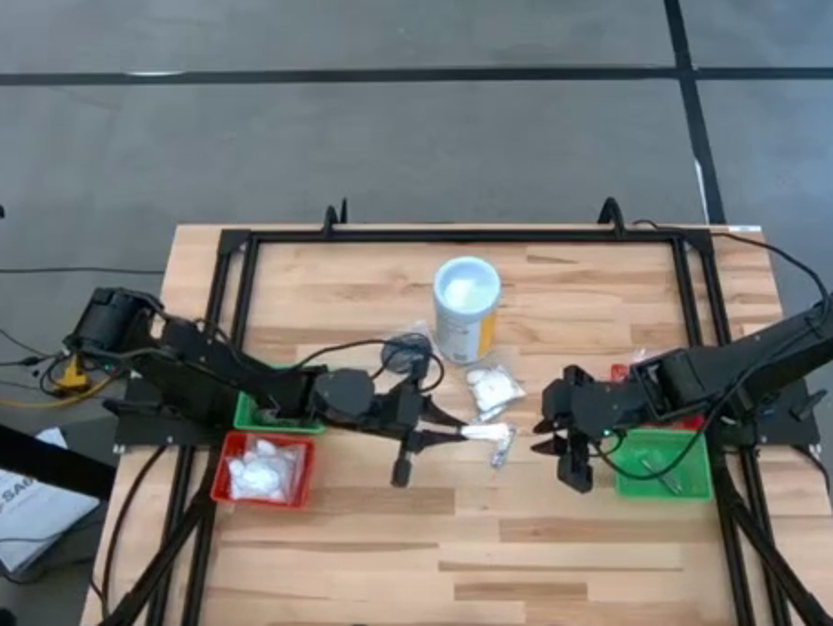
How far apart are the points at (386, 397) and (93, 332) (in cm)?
36.5
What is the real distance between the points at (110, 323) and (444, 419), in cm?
44.4
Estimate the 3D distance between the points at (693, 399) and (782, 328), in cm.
13.1
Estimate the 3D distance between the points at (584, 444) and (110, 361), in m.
0.61
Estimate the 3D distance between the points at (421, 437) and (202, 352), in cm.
30.9
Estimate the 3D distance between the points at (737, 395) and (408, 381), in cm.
51.1
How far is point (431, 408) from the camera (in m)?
0.83
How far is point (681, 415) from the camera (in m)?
0.69
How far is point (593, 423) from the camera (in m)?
0.68
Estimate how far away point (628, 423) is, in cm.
69.1
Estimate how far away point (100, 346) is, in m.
0.67
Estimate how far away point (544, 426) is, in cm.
86.1
